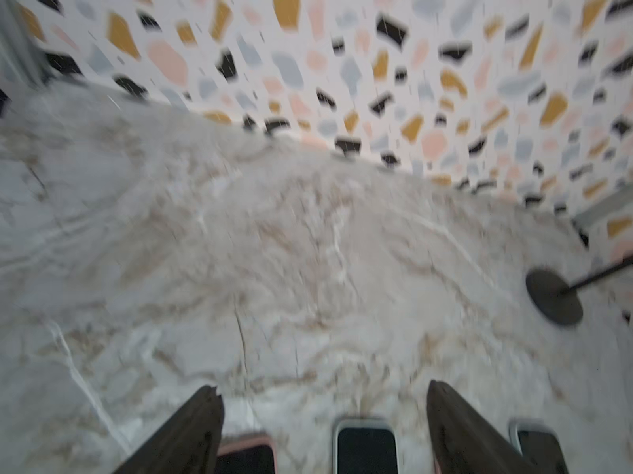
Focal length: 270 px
Which sits further from the lens, the surface at (268, 279) or the pink-cased phone seen at (244, 456)?
The surface at (268, 279).
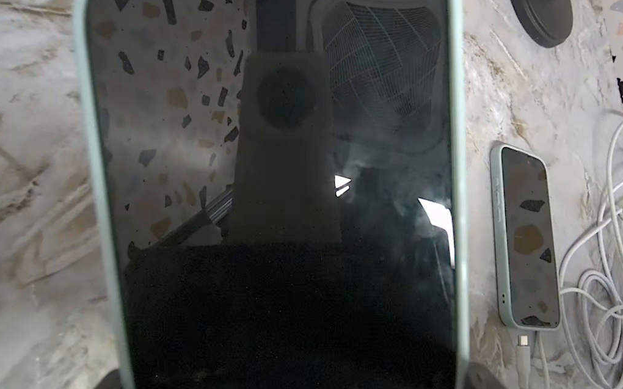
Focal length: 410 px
Which sits further from the lens, the surface at (495, 232) or the surface at (303, 47)?
The surface at (495, 232).
